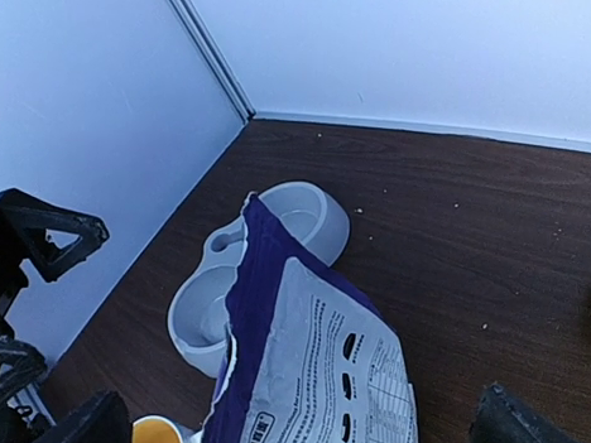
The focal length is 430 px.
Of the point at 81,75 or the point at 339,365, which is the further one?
the point at 81,75

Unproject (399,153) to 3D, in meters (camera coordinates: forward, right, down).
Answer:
(0.651, 0.163, -0.105)

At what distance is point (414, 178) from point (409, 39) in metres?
0.205

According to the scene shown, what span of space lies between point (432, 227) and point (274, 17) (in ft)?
1.454

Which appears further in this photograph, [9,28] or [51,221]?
[9,28]

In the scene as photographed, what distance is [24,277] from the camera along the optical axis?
247mm

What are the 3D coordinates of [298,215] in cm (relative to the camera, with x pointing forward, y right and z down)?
(63.2, 0.5, -0.9)

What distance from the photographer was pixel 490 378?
38.6 cm

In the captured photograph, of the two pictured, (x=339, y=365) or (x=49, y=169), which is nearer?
(x=339, y=365)

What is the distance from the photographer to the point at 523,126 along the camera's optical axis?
0.567 meters

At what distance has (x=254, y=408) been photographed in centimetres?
18.9

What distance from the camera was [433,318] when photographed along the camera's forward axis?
0.458 metres

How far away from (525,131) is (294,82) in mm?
433

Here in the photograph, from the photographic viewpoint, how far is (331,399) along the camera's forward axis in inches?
9.07

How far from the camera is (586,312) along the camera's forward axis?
377 mm

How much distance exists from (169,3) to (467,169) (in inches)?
25.11

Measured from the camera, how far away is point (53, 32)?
1.950 feet

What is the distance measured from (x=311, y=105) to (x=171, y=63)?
0.966ft

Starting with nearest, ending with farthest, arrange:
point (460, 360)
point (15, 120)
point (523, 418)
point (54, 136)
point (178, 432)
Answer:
point (523, 418) < point (178, 432) < point (460, 360) < point (15, 120) < point (54, 136)

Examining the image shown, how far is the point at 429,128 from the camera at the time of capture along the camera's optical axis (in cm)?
65.9

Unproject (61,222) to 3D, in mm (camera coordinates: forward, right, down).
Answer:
(222, -135, 3)

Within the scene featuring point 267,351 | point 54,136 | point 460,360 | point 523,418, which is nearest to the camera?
point 523,418

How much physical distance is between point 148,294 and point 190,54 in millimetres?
486
